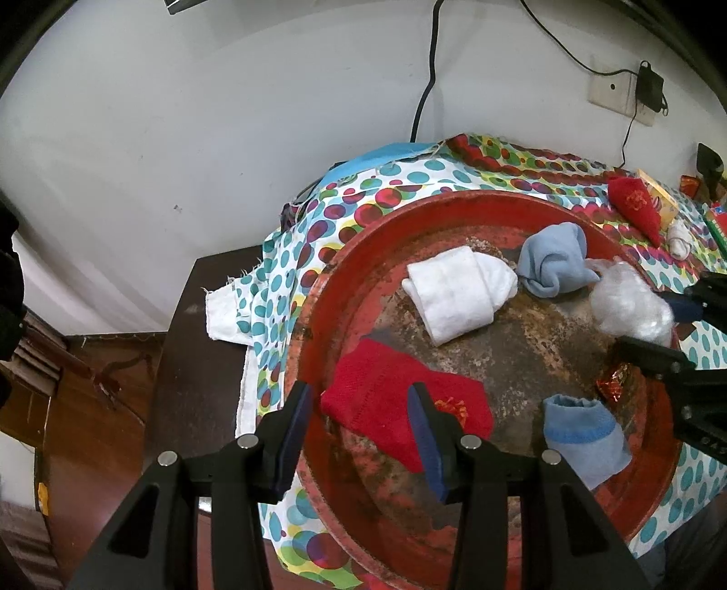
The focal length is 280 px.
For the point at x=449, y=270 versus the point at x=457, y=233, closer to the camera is the point at x=449, y=270.
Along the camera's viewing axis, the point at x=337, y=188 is 297 mm out.
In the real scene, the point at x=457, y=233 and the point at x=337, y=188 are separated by 144 mm, point to point.
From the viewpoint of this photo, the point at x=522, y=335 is 191 mm away.
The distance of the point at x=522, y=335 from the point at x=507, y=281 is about 48 mm.
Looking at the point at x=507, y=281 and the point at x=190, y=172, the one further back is the point at x=190, y=172.
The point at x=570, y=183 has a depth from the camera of 276 mm.
